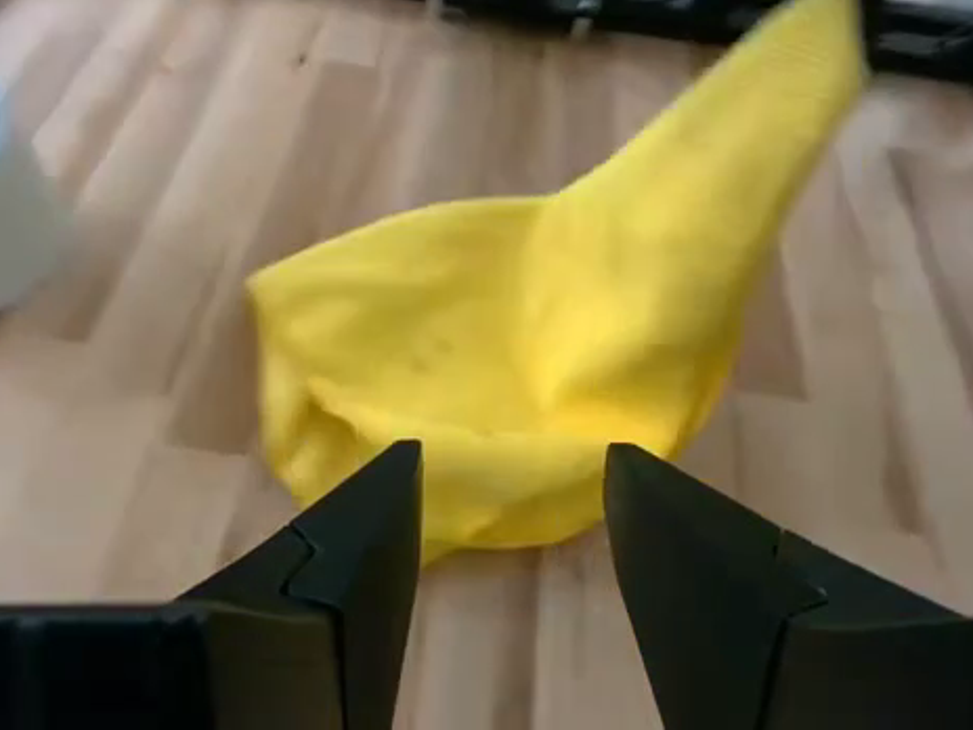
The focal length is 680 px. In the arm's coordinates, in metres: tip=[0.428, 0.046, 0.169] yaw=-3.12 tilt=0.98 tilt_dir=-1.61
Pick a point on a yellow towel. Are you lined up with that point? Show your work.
Yellow towel: pixel (504, 328)
Going straight down, the gripper lands at: (454, 689)
Offset right in the picture ≈ 0.021 m
Offset up in the picture ≈ 0.153 m
Picture right, in the arm's axes = (cos(yaw), sin(yaw)) = (cos(-3.12), sin(-3.12)) = (-1.000, -0.022)
Picture up, in the arm's axes = (-sin(yaw), cos(yaw)) = (0.022, -1.000)
Move = offset right * picture right + offset up * picture up = 0.021 * (-1.000, -0.022) + 0.153 * (0.022, -1.000) = (-0.018, -0.153) m
New position = tip + move = (0.428, 0.046) + (-0.018, -0.153) = (0.410, -0.107) m
Length of the move = sqrt((-0.018)^2 + (-0.153)^2) = 0.154 m
Lined up (within 0.02 m)? 0.154 >= 0.02, so no
